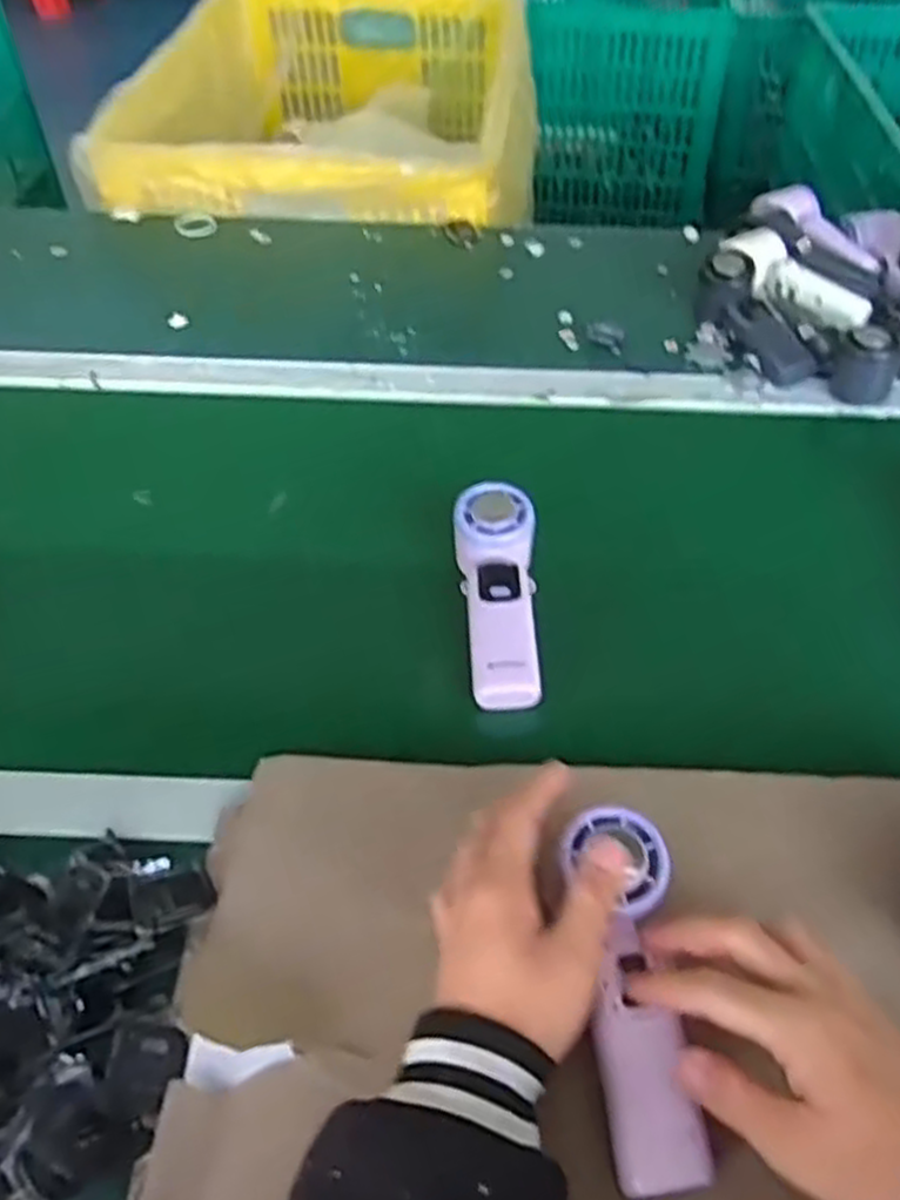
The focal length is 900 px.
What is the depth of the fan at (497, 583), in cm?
61.6
